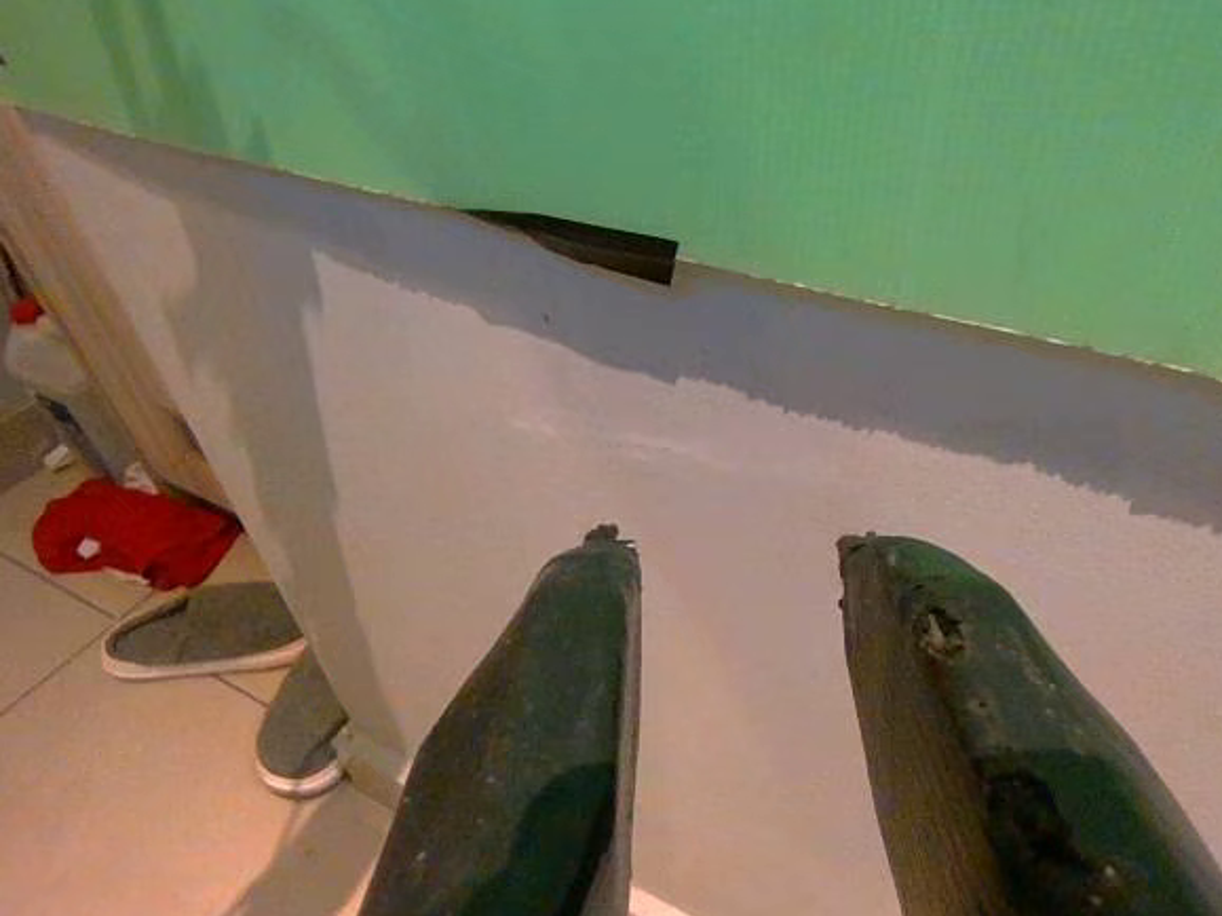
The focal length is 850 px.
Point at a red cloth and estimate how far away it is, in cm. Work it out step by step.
Location: (161, 539)
Endpoints: (130, 570), (142, 491)
Size in pixels = √((142 - 130)² + (570 - 491)²) = 80 px
Physical size ≈ 9.6 cm
Depth = focal length · physical size / size in pixels = 850 · 9.6 / 80 = 102.0 cm
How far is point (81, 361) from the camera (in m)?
0.937
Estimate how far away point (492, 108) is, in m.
0.248
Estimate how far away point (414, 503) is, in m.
0.448
